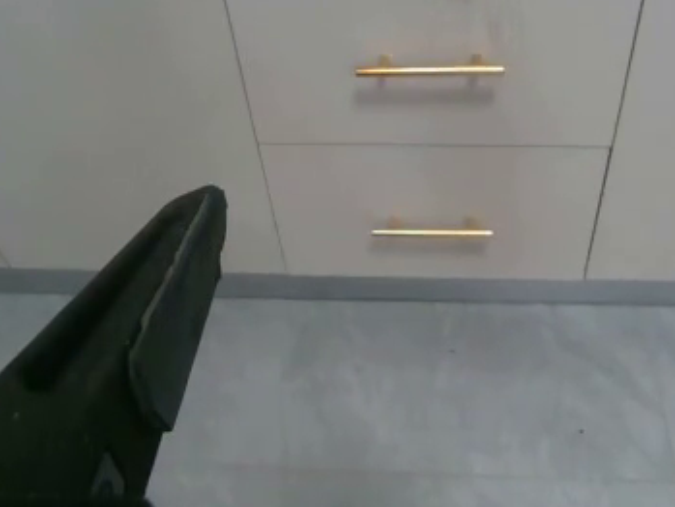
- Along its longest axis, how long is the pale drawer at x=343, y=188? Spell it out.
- Forty-one centimetres
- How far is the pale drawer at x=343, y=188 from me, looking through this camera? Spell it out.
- Eighty centimetres
